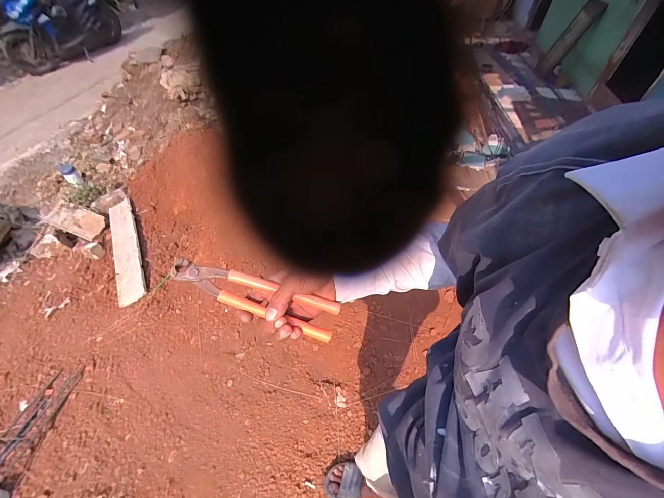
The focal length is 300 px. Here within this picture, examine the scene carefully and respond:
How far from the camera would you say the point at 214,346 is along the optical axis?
1.51m

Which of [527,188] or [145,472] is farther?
[145,472]

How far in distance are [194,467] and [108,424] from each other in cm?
48.6

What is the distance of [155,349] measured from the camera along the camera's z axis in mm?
1540

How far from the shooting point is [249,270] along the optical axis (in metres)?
1.76

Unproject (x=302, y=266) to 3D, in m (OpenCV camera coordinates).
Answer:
(-0.174, 0.102, 1.762)

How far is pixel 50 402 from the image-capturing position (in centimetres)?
145.7

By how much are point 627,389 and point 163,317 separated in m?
1.87

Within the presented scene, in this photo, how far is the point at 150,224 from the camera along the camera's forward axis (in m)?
2.12

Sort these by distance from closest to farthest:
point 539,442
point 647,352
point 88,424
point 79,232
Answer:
point 647,352, point 539,442, point 88,424, point 79,232

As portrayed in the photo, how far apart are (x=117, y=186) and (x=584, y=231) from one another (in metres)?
2.88

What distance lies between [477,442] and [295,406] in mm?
1209

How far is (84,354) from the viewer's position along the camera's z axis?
1.60 meters

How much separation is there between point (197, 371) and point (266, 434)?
0.45m

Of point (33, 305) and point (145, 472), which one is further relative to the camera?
point (33, 305)

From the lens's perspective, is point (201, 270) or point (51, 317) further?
point (51, 317)

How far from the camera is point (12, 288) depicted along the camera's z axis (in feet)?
6.58

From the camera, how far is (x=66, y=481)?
122.8cm

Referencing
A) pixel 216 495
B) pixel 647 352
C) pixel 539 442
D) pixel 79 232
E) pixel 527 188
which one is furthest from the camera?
pixel 79 232

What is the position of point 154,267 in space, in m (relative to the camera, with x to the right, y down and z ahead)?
(-1.129, 0.120, 1.913)

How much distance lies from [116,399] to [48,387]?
43.0 centimetres

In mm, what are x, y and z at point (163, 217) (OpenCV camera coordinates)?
(-1199, -225, 2143)

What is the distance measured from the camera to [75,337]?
1.68 metres
